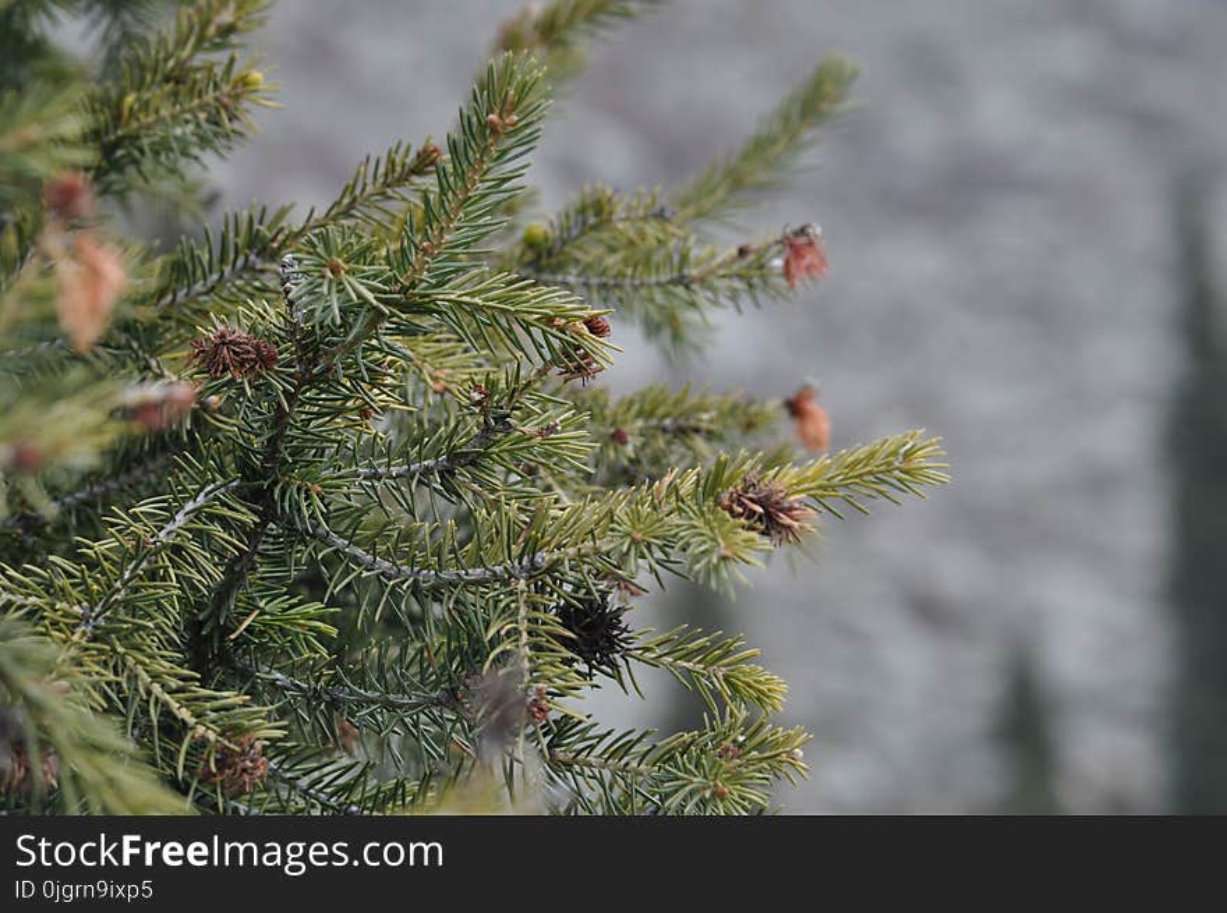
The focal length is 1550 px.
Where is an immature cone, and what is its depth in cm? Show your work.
Location: (88, 289)
Edge pixels: (78, 350), (92, 234)
Size in pixels = √((92 − 78)² + (350 − 234)²) = 117 px
Actual size ≈ 3.0 cm
Distance = focal length × actual size / size in pixels = 1550 × 3.0 / 117 = 39.7 cm
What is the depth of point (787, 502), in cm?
47.1
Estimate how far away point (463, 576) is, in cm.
46.9
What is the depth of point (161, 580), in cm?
47.1
